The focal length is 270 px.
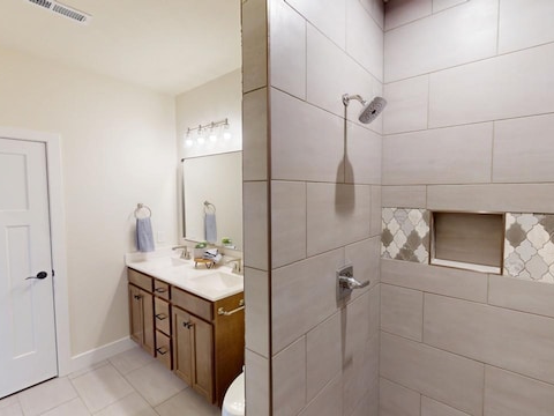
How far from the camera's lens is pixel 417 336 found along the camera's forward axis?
125cm

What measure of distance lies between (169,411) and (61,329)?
1.20m

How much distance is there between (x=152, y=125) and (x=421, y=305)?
9.51ft

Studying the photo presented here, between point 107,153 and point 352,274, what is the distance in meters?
2.53

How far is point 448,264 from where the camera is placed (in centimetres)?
117

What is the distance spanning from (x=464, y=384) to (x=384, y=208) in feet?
2.87

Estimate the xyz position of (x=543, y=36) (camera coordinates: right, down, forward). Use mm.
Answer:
(1003, -645, 888)

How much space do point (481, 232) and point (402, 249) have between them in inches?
14.1

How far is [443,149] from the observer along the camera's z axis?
1.13 meters

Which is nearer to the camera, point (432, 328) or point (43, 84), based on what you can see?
point (432, 328)

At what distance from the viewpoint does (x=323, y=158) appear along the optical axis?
0.97 metres

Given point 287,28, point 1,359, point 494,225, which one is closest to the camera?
point 287,28

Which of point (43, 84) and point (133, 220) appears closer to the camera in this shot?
point (43, 84)

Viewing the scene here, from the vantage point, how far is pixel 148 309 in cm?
250

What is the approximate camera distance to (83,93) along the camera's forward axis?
2.53 meters

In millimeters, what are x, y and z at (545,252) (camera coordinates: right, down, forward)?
(1044, 173, 915)

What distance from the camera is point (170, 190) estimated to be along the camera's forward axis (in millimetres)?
3052

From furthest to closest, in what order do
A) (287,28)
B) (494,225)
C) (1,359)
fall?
(1,359) → (494,225) → (287,28)

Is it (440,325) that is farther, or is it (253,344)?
(440,325)

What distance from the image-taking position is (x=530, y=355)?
95 cm

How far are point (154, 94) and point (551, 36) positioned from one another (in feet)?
10.1

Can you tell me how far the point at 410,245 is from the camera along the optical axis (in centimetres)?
126

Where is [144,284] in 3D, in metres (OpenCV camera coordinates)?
(-1.13, 0.68, 2.51)
